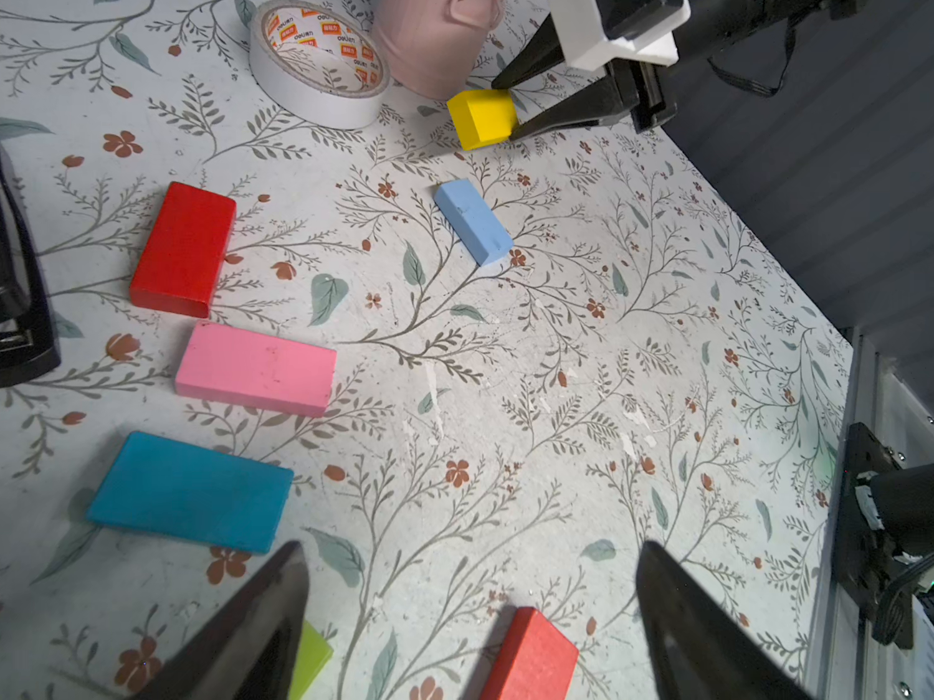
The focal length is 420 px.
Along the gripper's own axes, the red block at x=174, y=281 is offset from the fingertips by one hundred thirty millimetres to the left, twenty-one millimetres up and one hundred eleven millimetres forward.
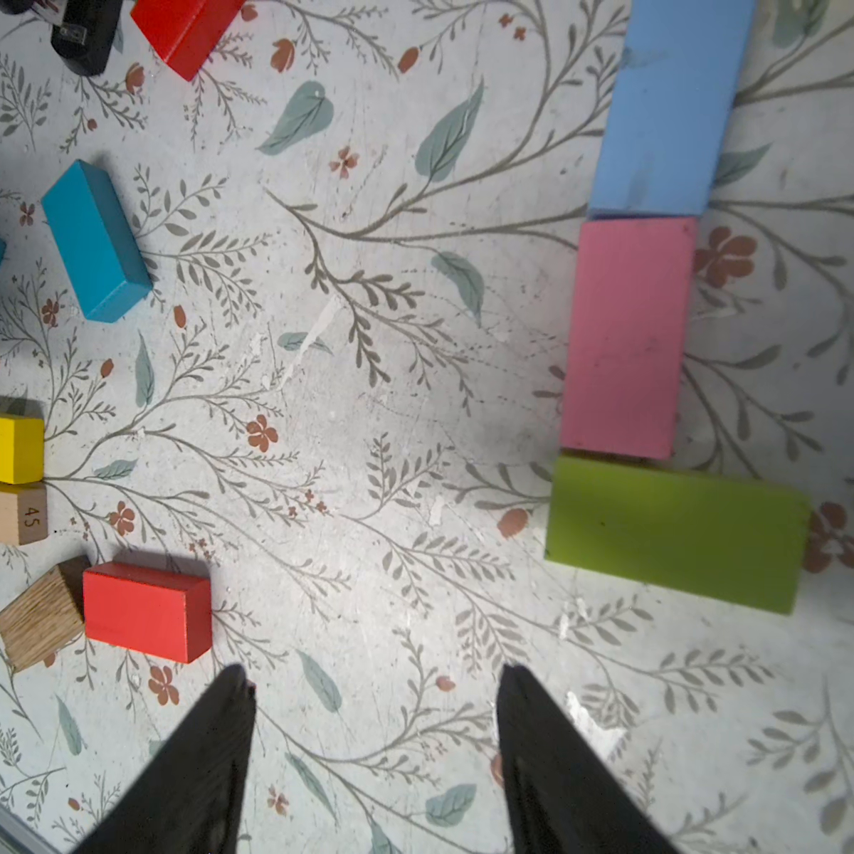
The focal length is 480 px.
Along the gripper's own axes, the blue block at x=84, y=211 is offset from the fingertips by one hundred thirty millimetres to the left, seventy millimetres up and one hundred sixty millimetres forward.
